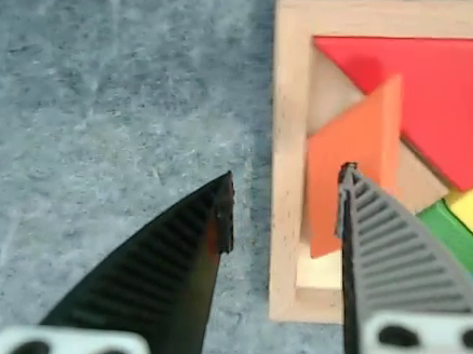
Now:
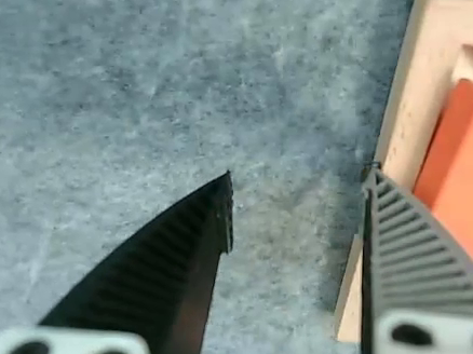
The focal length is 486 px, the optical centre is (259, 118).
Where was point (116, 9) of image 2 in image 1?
[62, 20]
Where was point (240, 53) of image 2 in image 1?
[163, 54]
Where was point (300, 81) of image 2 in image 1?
[214, 76]
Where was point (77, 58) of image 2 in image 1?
[34, 62]
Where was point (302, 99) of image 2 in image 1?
[219, 91]
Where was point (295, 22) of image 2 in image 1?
[204, 26]
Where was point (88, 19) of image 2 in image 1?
[40, 30]
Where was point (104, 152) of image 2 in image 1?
[60, 144]
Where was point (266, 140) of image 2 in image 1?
[194, 129]
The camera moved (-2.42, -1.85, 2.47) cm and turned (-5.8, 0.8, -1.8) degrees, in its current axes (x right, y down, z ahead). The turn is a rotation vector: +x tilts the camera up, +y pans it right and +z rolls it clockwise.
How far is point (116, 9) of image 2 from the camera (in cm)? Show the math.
Match in image 1: (62, 20)
Lens distortion: small
Corrected for the turn = (62, 20) rotated by (5.8, -0.8, 1.8) degrees = (53, -40)
Disparity in x = 53 - 116 = -63 px
Pixels from centre = 53 - 259 = -206 px
Depth = (focal length · move right - pixels from centre · move ahead) / disparity = (486 · (-2.42) - (-206) · 2.47) / (-63) = (-1176.12 - (-508.82)) / (-63) = -667.3 / (-63) = 10.6 cm
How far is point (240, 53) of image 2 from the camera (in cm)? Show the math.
Match in image 1: (163, 54)
Lens distortion: small
Corrected for the turn = (163, 54) rotated by (5.8, -0.8, 1.8) degrees = (157, 0)
Disparity in x = 157 - 240 = -83 px
Pixels from centre = 157 - 259 = -102 px
Depth = (focal length · move right - pixels from centre · move ahead) / disparity = (486 · (-2.42) - (-102) · 2.47) / (-83) = (-1176.12 - (-251.94)) / (-83) = -924.18 / (-83) = 11.1 cm
